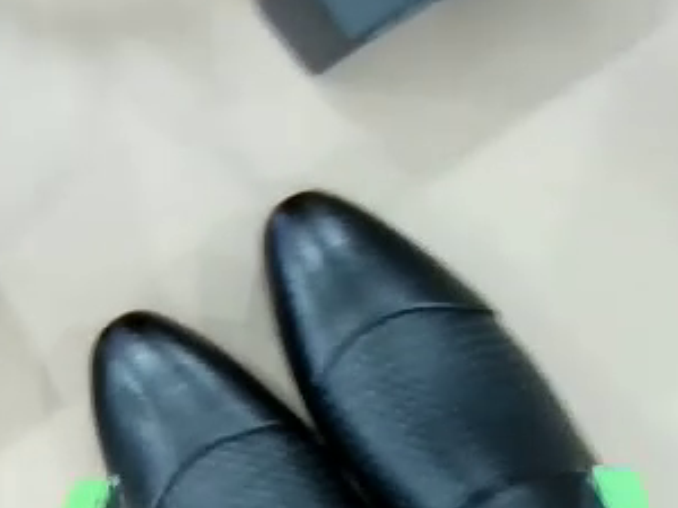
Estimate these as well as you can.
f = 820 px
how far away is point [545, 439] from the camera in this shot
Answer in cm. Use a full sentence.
Looking through the camera, point [545, 439] is about 27.5cm away.

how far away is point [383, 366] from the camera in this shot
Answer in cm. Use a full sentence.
Looking through the camera, point [383, 366] is about 28.6cm away.

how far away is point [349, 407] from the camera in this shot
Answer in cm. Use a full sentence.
Looking through the camera, point [349, 407] is about 28.5cm away.

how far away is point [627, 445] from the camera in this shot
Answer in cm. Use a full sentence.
Looking through the camera, point [627, 445] is about 34.0cm away.

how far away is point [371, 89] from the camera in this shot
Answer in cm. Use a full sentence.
Looking through the camera, point [371, 89] is about 35.6cm away.

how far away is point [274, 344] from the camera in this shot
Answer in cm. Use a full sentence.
Looking through the camera, point [274, 344] is about 33.4cm away.

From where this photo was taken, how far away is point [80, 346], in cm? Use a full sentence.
Judging by eye, point [80, 346] is 32.7cm from the camera.

